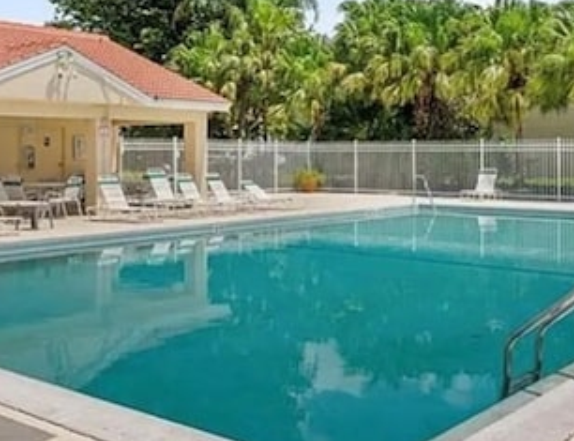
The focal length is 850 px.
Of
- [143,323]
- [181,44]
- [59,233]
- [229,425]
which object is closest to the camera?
[229,425]

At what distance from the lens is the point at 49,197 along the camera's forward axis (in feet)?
69.1

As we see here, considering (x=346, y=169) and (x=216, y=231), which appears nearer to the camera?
(x=216, y=231)

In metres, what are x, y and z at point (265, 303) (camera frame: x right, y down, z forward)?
(-0.30, 1.15, 12.02)

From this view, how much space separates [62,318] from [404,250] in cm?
845

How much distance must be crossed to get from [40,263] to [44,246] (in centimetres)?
102

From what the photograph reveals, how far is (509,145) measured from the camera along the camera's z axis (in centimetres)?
2807

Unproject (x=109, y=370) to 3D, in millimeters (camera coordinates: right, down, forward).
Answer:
(-1729, 1454, 8386)

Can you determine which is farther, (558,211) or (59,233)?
(558,211)

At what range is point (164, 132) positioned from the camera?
141ft

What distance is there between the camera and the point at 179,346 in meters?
9.46

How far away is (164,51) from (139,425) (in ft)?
125

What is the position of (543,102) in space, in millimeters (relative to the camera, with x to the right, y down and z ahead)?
(8152, -3777, 26951)

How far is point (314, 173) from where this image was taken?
3132 centimetres

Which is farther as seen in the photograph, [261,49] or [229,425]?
[261,49]

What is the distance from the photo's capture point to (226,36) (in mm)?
38574

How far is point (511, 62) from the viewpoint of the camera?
90.7 feet

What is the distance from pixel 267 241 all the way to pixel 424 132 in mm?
14503

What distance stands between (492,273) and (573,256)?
8.94 feet

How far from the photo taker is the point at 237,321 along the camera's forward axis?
35.3 feet

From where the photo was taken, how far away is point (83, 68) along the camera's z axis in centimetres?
2040

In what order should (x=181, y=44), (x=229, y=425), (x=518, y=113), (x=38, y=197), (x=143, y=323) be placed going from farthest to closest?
(x=181, y=44)
(x=518, y=113)
(x=38, y=197)
(x=143, y=323)
(x=229, y=425)

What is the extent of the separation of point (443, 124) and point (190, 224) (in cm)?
1532
